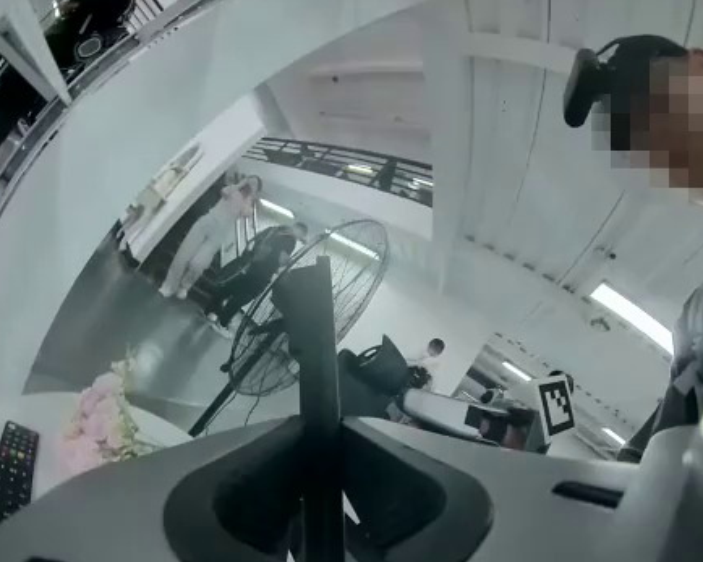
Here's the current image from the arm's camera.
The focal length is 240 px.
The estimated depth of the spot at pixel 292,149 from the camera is 5.10 m.
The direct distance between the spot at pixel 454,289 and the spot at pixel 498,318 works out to 0.82 m.
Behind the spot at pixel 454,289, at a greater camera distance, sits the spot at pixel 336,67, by 0.88 m.
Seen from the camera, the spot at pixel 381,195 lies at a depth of 3.38 m.
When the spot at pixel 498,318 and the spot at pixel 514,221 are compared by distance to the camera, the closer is the spot at pixel 514,221.
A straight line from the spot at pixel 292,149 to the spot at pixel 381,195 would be 3.02 m long.
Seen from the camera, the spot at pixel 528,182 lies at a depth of 1.74 m.
